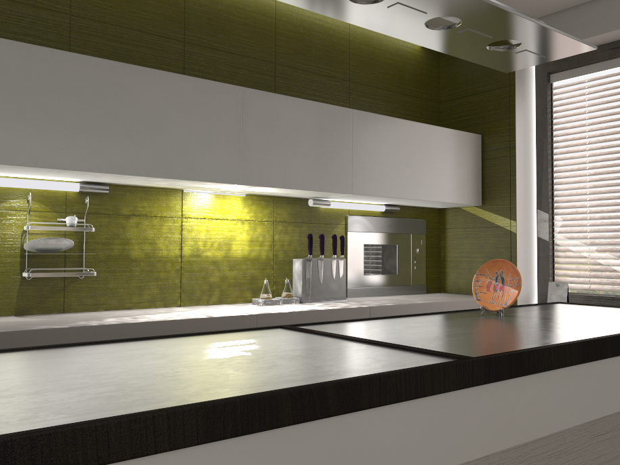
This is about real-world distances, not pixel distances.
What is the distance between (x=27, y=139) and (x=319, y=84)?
1693 millimetres

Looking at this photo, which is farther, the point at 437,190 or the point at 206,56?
the point at 437,190

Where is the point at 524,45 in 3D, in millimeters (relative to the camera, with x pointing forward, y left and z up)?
(1860, -661, 579)

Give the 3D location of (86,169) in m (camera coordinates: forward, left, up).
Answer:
(2.19, 0.82, 0.23)

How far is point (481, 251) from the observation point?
12.0 feet

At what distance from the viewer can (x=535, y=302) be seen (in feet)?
11.8

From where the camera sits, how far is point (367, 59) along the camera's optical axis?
11.7 ft

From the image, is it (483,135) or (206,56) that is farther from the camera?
(483,135)

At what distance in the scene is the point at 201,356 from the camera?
48.0 inches

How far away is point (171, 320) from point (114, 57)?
120 cm

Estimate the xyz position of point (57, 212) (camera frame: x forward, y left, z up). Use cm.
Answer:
(245, 103, 8)

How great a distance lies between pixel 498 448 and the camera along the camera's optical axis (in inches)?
48.6

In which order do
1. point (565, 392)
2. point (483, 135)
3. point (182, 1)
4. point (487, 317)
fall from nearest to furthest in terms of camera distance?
1. point (565, 392)
2. point (487, 317)
3. point (182, 1)
4. point (483, 135)

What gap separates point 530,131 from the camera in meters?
3.60

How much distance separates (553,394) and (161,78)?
1814 millimetres

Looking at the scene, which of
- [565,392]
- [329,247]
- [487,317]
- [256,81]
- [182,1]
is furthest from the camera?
[329,247]

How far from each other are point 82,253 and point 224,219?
0.70 meters

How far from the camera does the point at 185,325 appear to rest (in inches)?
89.9

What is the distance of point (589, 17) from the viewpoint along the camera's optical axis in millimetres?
3175

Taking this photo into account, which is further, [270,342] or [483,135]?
[483,135]

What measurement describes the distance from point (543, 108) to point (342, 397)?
3052 millimetres

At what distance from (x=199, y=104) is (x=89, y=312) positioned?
3.20ft

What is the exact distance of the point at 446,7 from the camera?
5.16 feet
